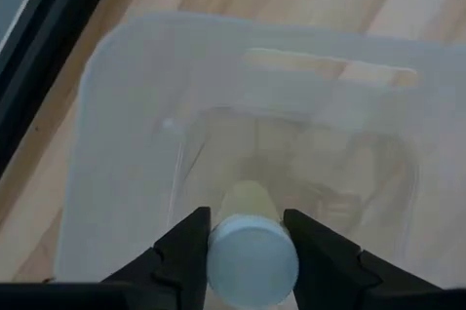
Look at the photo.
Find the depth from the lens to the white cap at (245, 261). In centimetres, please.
9 centimetres
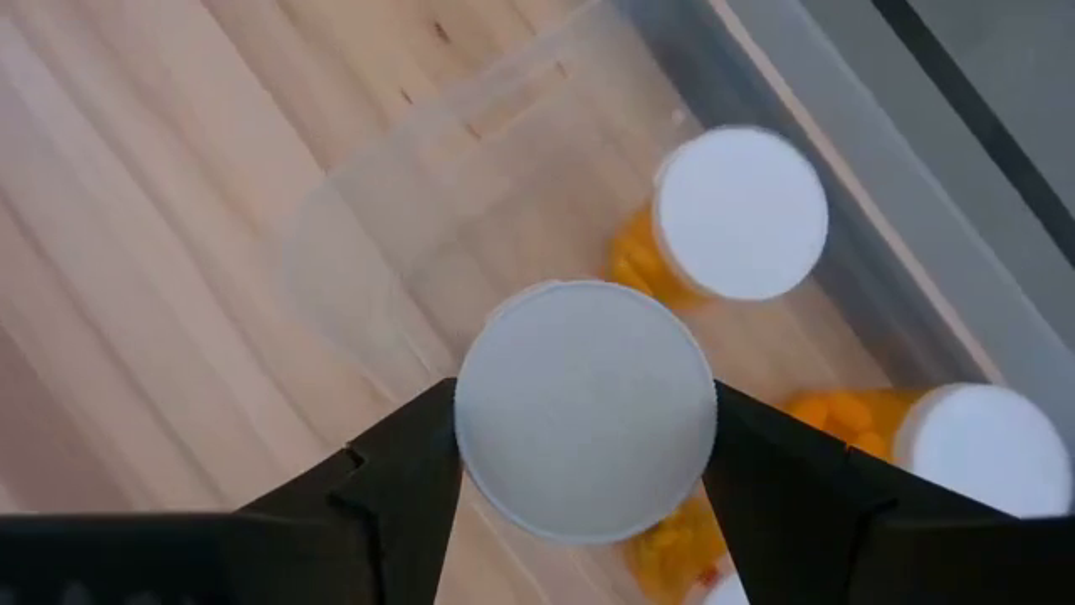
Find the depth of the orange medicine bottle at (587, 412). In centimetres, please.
9 centimetres
